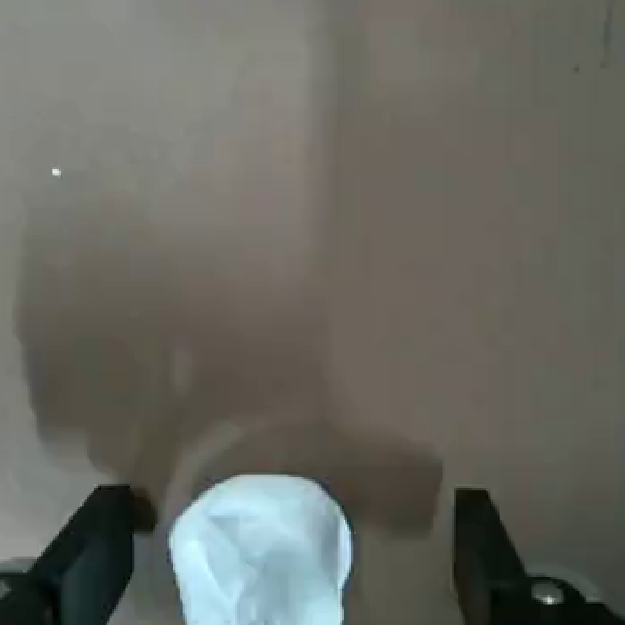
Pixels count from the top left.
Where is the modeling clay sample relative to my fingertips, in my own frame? left 6 mm, down 10 mm, back 13 mm
